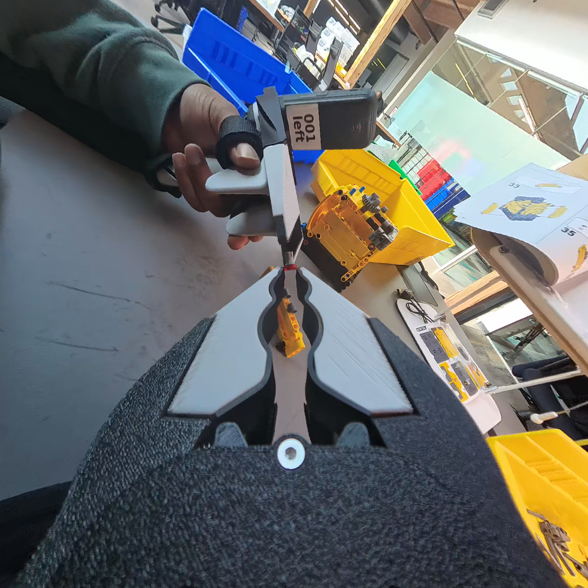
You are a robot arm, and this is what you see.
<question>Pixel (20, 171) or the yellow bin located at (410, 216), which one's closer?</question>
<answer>Pixel (20, 171).</answer>
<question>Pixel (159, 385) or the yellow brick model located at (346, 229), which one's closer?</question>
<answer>Pixel (159, 385).</answer>
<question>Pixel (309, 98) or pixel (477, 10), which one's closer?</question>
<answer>Pixel (309, 98).</answer>
